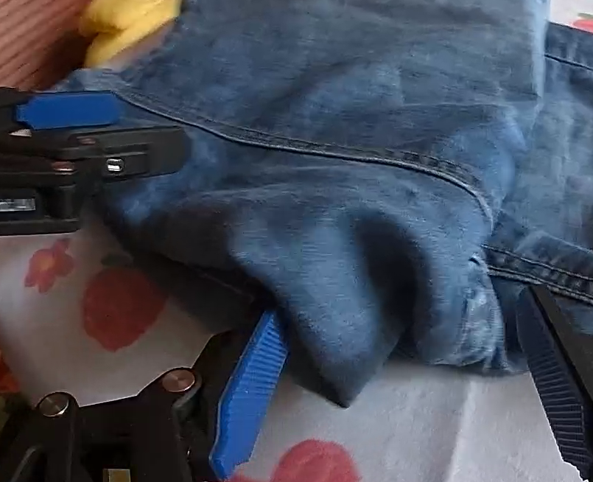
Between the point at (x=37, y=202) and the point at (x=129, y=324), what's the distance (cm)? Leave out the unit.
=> 8.1
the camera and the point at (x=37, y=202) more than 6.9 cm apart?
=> Yep.
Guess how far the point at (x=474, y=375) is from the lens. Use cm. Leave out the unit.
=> 17.3
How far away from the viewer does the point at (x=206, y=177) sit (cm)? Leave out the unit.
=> 21.6
